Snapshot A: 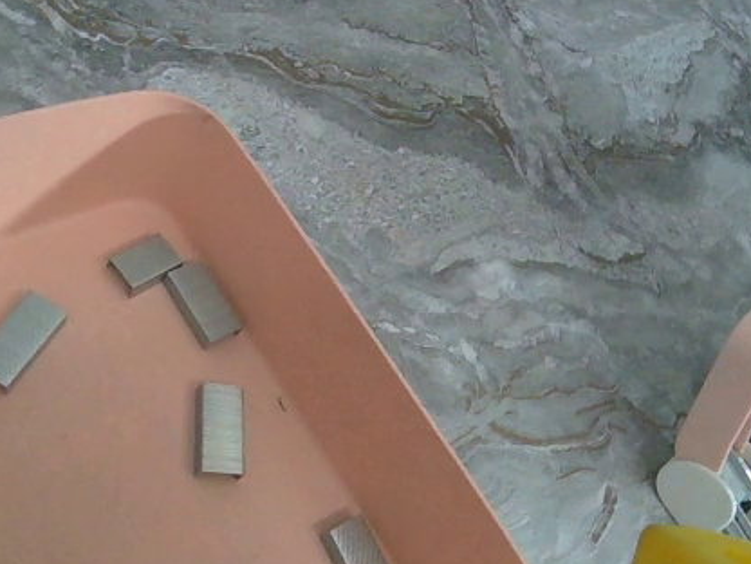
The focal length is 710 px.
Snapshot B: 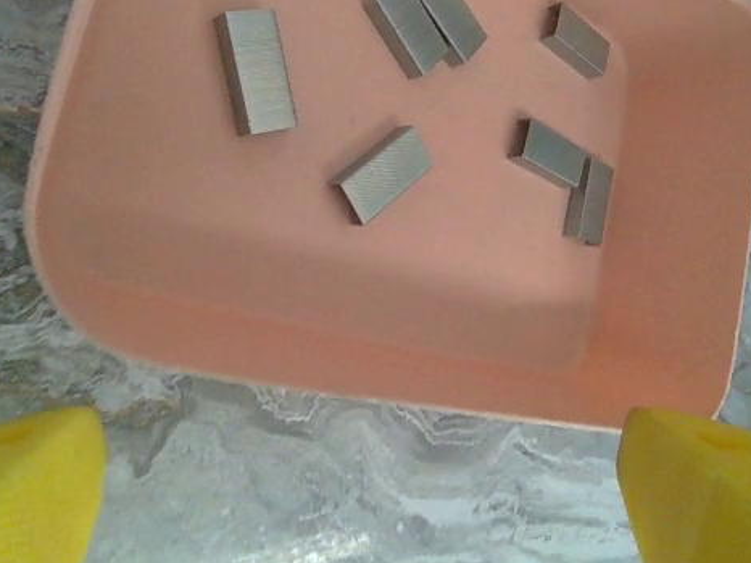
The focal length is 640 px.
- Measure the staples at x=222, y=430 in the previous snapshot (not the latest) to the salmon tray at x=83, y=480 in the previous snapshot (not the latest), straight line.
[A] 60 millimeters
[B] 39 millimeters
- [B]
